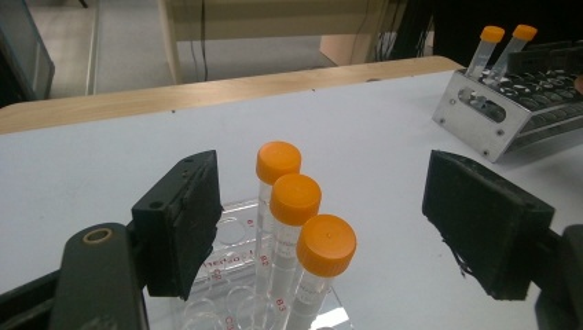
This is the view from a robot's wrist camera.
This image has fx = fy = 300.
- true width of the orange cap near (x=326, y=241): 20 mm.
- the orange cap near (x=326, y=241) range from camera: 106 mm.
